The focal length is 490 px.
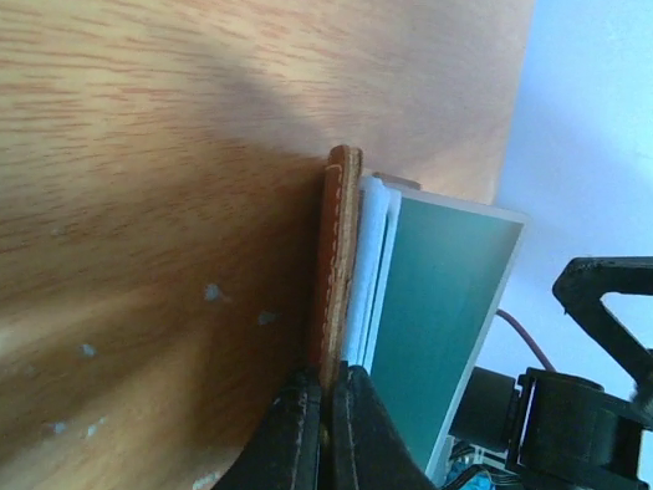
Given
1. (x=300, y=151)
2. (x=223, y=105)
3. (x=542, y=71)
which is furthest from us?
(x=542, y=71)

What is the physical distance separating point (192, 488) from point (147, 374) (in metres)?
0.044

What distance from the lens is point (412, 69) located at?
8.18 inches

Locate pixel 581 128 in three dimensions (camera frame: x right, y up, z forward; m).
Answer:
(0.316, 0.144, 0.595)

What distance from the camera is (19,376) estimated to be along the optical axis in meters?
0.074

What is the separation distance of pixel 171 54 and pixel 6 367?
5.8 centimetres

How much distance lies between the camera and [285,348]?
0.157 metres

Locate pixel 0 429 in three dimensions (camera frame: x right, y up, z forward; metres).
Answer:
(-0.049, -0.028, 0.074)

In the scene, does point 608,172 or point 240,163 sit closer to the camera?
point 240,163

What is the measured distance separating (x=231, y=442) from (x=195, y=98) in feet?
0.316

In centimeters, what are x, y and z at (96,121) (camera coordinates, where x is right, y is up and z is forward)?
(-3.6, 2.0, 7.6)

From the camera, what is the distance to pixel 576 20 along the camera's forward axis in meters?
0.567

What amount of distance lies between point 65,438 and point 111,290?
1.05 inches

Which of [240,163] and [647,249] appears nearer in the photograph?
[240,163]

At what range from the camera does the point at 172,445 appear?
0.377 feet

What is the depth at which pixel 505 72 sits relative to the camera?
45.6cm

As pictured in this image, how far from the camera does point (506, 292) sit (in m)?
0.681

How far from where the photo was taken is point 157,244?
9.5cm

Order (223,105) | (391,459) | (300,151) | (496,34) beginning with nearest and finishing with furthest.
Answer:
(391,459) → (223,105) → (300,151) → (496,34)

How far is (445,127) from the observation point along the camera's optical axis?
286mm

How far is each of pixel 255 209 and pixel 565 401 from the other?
0.327 m
